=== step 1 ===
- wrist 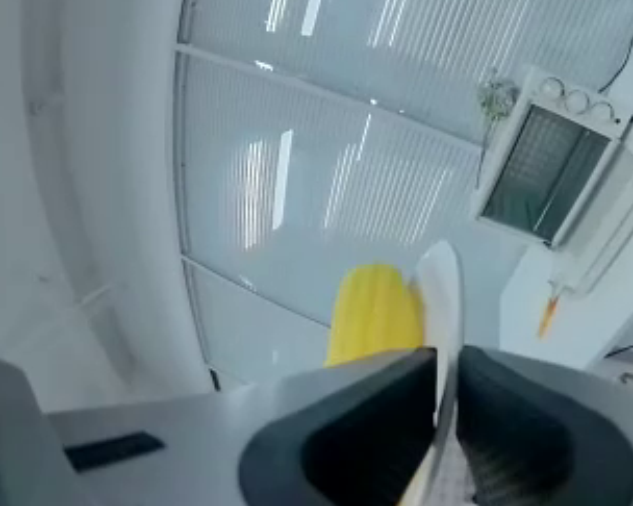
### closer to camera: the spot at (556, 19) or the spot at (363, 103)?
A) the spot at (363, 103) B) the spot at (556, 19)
B)

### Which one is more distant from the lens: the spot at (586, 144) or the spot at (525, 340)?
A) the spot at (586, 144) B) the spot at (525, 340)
B)

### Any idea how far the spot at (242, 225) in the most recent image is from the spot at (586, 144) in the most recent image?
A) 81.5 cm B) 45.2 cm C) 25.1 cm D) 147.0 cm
D)

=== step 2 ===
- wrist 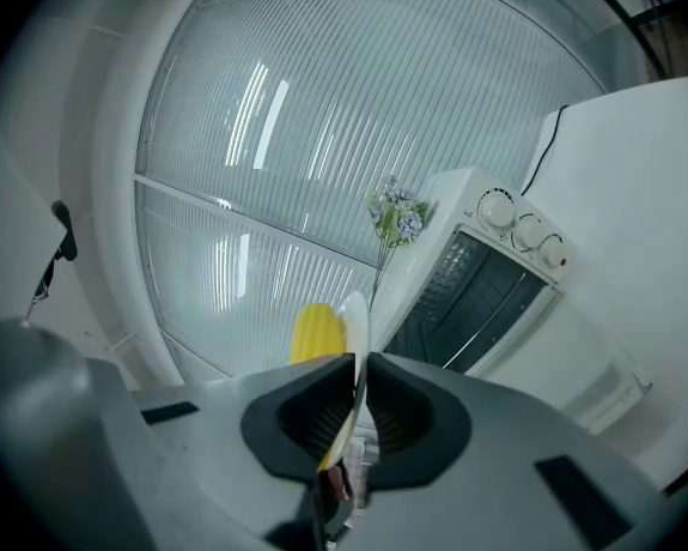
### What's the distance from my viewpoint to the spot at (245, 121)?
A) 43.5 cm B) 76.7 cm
A)

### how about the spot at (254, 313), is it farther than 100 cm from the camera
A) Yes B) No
B)

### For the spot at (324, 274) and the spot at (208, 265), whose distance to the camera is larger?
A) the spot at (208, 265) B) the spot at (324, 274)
A)

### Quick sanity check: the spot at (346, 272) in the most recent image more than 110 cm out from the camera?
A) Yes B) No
B)

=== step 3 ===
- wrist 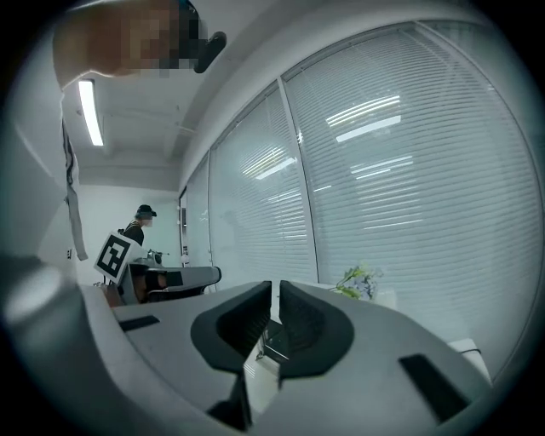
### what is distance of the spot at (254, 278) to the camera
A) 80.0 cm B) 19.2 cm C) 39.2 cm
A)

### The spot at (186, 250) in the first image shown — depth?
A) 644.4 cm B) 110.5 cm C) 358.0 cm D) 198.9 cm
D)

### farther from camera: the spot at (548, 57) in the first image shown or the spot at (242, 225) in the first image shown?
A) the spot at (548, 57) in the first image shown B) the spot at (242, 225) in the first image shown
B)

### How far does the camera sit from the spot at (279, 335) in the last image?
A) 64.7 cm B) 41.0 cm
B)

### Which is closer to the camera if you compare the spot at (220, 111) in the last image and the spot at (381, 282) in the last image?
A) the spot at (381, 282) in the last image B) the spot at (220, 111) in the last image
A)

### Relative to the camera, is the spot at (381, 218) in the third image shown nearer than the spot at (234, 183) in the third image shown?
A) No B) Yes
B)

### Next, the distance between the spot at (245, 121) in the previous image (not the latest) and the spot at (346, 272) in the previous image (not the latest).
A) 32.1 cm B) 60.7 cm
B)

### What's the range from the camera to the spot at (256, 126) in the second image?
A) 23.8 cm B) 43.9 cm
B)

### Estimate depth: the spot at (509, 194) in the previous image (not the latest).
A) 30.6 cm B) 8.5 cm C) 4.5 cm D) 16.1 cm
D)

